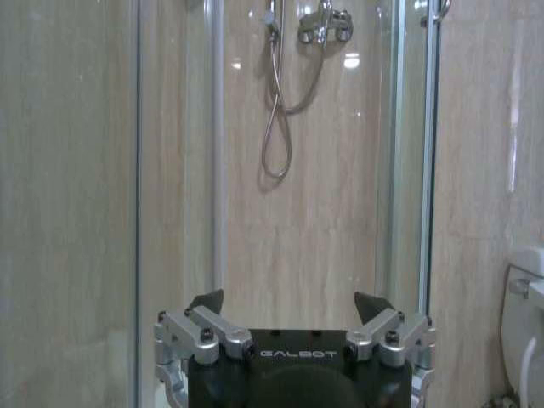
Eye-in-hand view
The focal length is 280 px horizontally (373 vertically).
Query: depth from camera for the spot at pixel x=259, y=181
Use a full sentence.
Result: The camera is separated from the spot at pixel x=259, y=181 by 112.9 cm.
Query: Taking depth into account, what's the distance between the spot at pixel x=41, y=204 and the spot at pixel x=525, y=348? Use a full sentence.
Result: Going straight from the spot at pixel x=41, y=204 to the spot at pixel x=525, y=348 covers 128.8 cm.
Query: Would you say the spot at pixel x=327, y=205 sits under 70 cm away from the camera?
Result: No.
